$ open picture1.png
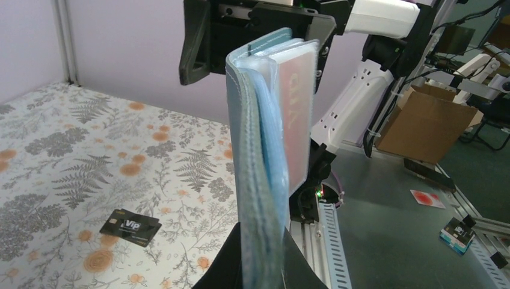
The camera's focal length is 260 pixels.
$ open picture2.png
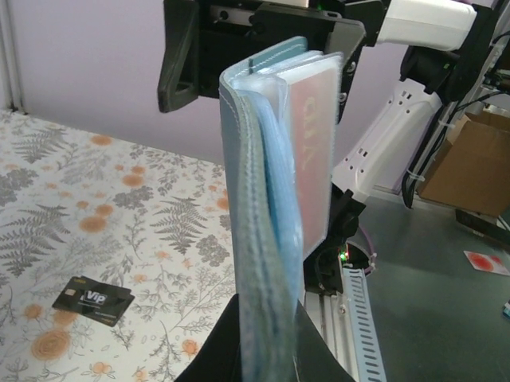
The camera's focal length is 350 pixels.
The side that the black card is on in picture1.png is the left.
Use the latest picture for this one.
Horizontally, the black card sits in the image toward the left.
